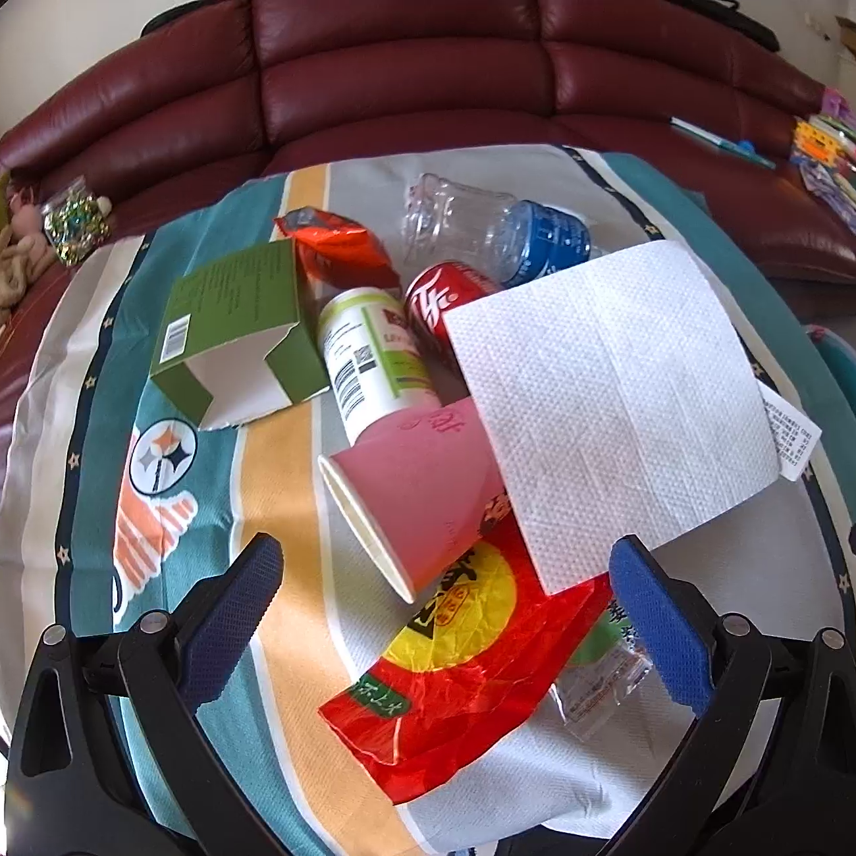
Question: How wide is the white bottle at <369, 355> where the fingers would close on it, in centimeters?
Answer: About 4.8 centimeters.

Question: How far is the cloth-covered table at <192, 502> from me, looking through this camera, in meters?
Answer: The camera is 0.205 meters from the cloth-covered table at <192, 502>.

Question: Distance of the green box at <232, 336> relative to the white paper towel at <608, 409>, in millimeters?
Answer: 188 millimeters

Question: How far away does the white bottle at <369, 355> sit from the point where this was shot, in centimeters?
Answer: Roughly 19.4 centimeters from the viewpoint.

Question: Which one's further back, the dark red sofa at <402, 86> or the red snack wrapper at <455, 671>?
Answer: The dark red sofa is further.

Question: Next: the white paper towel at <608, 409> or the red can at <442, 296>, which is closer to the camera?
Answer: I'd say the white paper towel.

